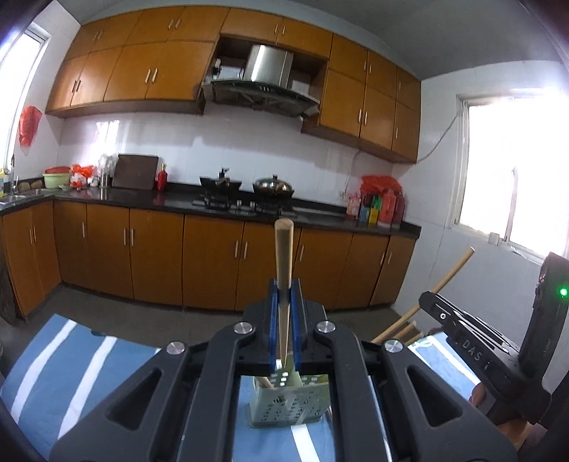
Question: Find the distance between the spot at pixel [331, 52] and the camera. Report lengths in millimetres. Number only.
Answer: 1356

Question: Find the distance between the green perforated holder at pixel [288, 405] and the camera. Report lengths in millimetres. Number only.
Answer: 244

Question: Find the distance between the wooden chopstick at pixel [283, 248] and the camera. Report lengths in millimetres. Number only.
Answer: 96

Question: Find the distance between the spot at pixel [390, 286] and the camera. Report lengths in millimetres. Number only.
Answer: 1857

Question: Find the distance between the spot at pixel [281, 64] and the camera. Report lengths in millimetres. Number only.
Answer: 1356

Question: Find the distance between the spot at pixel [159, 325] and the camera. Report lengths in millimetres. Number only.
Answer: 1186

